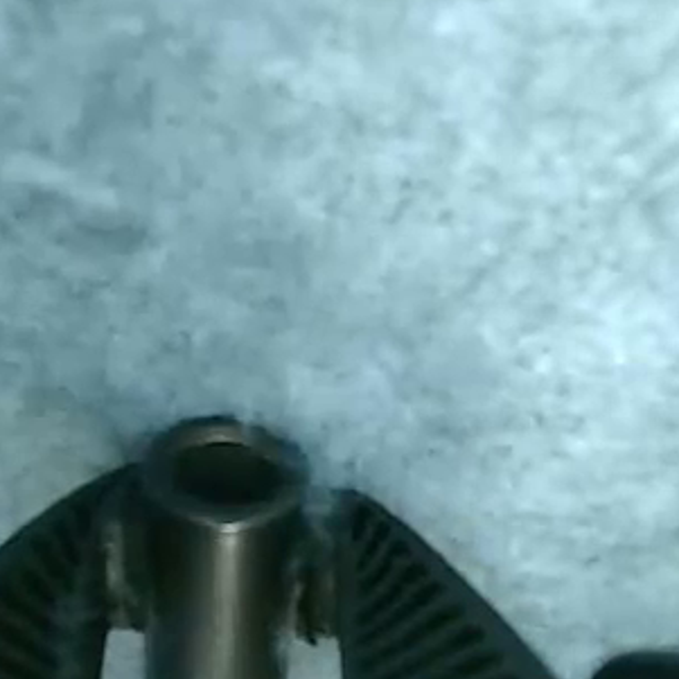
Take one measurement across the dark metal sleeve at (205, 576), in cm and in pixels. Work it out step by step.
Real size ≈ 1.6 cm
Edges: (147, 576), (292, 576)
Size in pixels = 292 − 147 = 145 px
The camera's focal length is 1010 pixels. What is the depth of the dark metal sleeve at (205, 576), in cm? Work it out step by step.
Distance = focal length × real size ÷ size in pixels = 1010 × 1.6 ÷ 145 = 11.1 cm
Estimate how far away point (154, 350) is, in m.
0.11
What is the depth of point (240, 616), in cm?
11.1
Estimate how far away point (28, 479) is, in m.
0.12
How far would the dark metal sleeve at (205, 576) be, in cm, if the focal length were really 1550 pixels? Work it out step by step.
Distance = focal length × real size ÷ size in pixels = 1550 × 1.6 ÷ 145 = 17.1 cm
